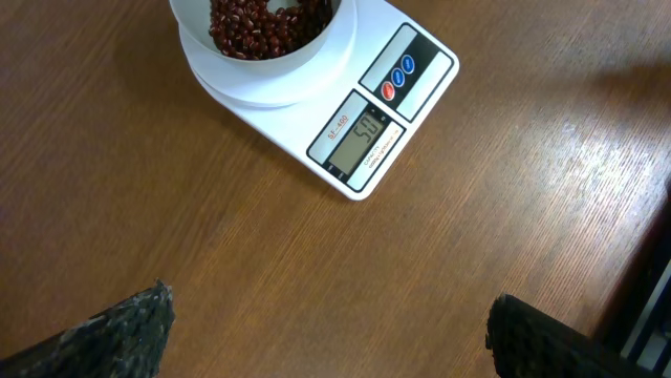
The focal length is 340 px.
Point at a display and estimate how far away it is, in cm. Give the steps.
Pixel: (364, 134)
Edges: (337, 168), (375, 119)
Apparent span = √((375 - 337)² + (168 - 119)²) = 62 px
True span ≈ 5.2 cm
Distance from the camera = focal length × true span / apparent span = 340 × 5.2 / 62 = 28.5 cm
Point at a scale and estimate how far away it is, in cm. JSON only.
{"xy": [341, 109], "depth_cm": 28.0}
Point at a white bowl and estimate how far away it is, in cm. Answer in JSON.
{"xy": [271, 66], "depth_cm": 23.7}
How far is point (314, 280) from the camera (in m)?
0.29
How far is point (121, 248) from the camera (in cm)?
29.1
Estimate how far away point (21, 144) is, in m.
0.30
